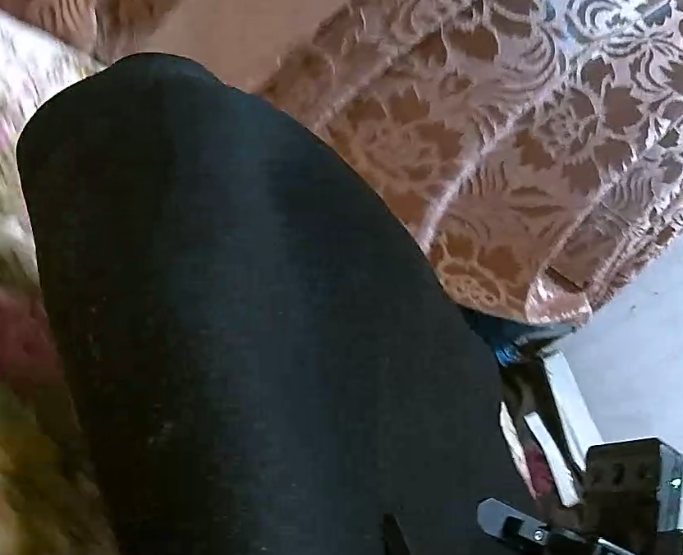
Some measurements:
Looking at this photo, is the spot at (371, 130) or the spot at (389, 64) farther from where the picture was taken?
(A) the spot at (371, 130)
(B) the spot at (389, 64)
A
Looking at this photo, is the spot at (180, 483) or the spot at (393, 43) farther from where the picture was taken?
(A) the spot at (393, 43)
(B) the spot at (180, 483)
A
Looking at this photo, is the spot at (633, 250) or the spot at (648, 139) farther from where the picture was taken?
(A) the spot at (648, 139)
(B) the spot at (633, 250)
B
